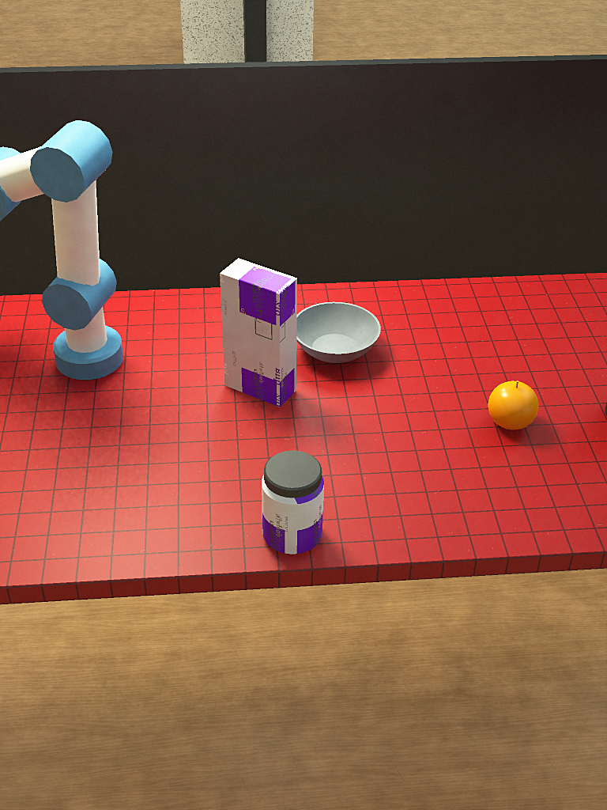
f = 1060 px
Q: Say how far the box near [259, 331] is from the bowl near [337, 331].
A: 0.7 ft.
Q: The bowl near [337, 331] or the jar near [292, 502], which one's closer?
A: The jar.
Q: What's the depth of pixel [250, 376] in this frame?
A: 4.5 ft.
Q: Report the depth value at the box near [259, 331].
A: 4.4 ft.
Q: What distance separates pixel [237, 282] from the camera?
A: 4.3 ft.
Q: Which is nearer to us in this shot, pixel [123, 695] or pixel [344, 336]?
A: Pixel [344, 336].
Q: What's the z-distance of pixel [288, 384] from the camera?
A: 4.5 ft.
